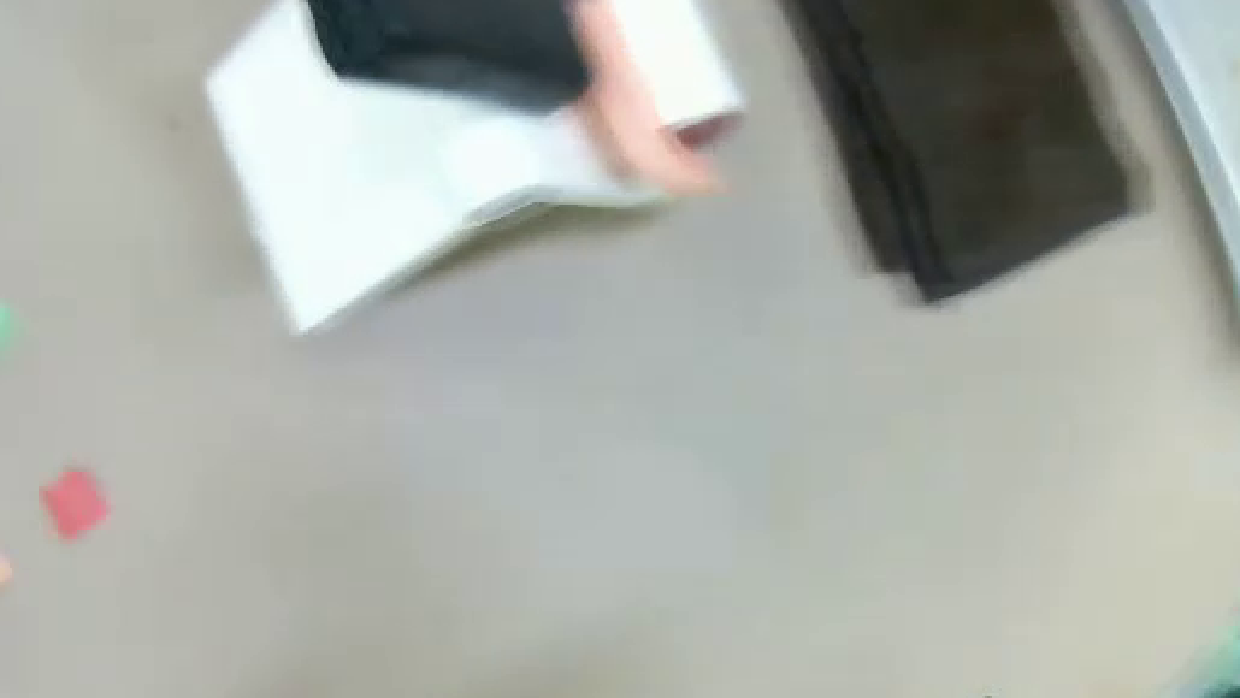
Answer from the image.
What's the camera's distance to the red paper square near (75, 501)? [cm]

26.2

